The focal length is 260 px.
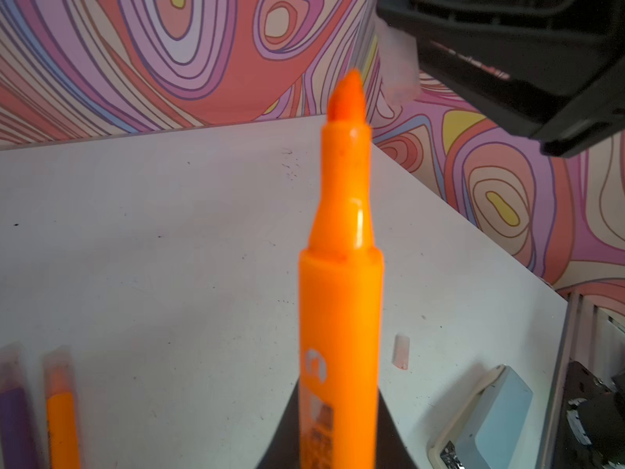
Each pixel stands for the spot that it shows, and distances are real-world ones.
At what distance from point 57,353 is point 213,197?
0.789ft

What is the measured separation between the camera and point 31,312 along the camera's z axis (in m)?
0.275

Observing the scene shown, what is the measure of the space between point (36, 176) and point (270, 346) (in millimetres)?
373

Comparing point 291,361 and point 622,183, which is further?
point 622,183

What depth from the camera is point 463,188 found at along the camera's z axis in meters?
0.625

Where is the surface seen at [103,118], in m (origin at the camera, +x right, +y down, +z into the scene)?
(-0.348, -0.183, 0.469)

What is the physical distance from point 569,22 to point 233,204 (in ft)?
1.352

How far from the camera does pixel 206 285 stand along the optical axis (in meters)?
0.333

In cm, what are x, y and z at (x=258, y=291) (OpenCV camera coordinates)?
(-6.7, 6.8, 34.3)

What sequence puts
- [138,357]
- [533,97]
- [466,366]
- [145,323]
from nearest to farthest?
[533,97] → [138,357] → [145,323] → [466,366]

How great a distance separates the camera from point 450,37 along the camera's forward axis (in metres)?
0.092

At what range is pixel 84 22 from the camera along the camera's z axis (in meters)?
0.390

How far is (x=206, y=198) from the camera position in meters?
0.424

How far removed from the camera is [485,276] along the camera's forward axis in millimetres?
472

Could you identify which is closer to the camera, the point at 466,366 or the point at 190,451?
the point at 190,451

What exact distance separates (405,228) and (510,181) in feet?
0.911

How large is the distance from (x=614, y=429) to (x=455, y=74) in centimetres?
41.8

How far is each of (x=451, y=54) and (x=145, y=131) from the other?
56.4 cm

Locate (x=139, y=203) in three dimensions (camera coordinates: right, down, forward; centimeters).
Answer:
(-23.9, -4.1, 38.7)

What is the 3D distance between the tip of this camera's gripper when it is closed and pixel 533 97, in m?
0.133

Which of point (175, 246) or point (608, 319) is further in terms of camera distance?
point (608, 319)

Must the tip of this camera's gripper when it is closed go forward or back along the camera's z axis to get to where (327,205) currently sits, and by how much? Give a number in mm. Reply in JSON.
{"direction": "back", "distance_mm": 40}

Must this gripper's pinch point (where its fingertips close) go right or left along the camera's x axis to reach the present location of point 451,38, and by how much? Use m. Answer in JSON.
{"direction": "right", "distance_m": 0.044}

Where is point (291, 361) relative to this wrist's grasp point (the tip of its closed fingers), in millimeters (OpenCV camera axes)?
(-29, 83, 203)

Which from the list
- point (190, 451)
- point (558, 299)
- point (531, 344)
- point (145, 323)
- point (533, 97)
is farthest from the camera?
point (558, 299)

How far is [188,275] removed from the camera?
0.336m

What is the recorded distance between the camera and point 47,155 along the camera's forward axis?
0.403m
